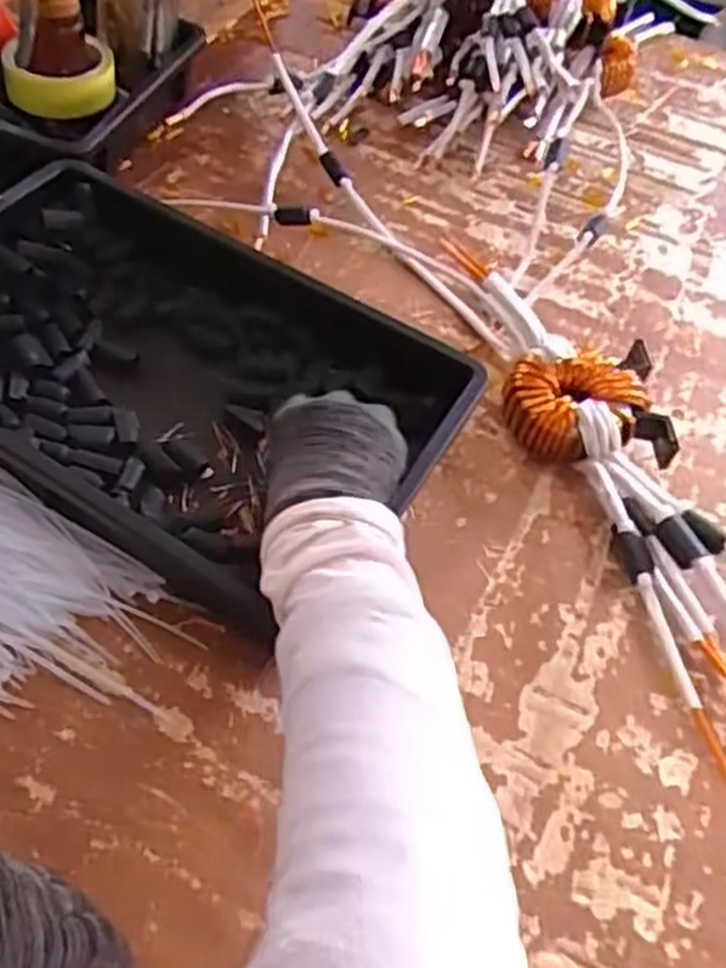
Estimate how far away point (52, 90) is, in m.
0.721
